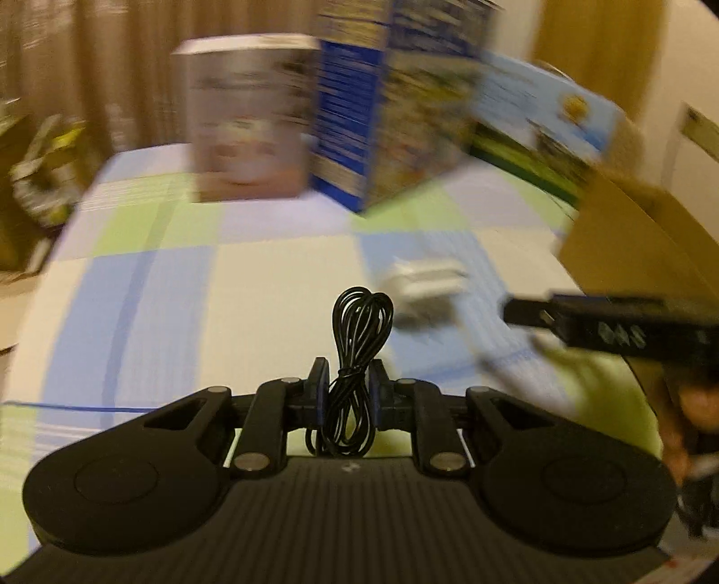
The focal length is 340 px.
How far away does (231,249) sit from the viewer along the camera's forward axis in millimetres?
315

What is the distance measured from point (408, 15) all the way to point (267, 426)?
0.327 meters

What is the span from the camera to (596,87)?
0.538 metres

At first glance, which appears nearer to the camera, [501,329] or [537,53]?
[501,329]

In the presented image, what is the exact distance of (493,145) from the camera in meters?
0.523

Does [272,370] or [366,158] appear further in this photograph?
[366,158]

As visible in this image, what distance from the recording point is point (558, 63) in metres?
0.494

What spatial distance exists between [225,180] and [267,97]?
0.107 meters

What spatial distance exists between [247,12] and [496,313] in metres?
1.311

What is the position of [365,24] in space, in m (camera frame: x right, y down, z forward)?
(0.013, -0.236, 0.238)

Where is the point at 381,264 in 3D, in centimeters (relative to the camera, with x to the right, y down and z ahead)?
(2.9, -2.0, 32.4)

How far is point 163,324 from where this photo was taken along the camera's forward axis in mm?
245

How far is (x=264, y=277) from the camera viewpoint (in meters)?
0.294

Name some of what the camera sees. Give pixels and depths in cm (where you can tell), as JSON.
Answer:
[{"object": "coiled black cable", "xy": [357, 351]}, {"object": "checked tablecloth", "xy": [180, 315], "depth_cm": 25.4}]

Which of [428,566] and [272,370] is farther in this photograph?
[272,370]

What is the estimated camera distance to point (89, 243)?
295 millimetres

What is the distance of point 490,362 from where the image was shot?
256 mm

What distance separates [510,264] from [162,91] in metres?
1.354
